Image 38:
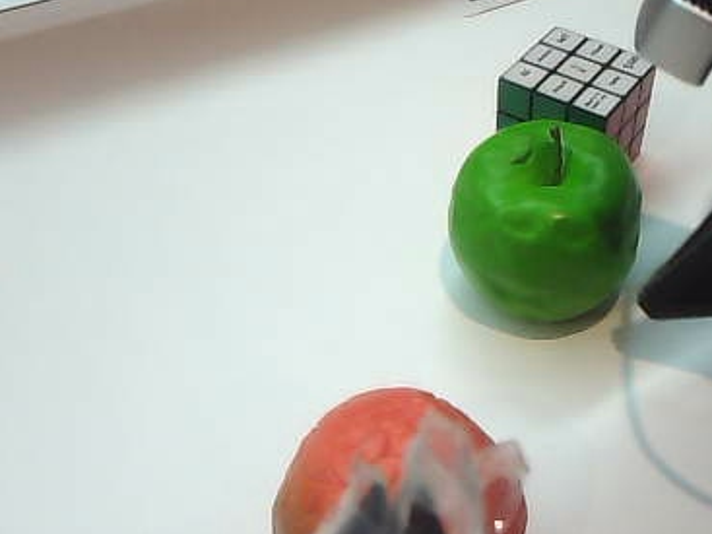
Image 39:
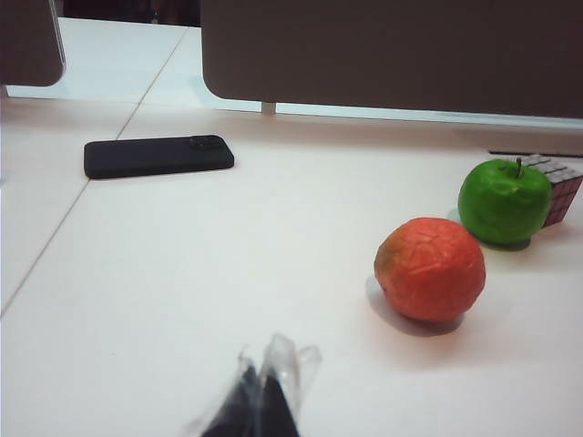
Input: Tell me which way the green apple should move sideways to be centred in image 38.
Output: left
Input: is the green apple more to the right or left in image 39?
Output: right
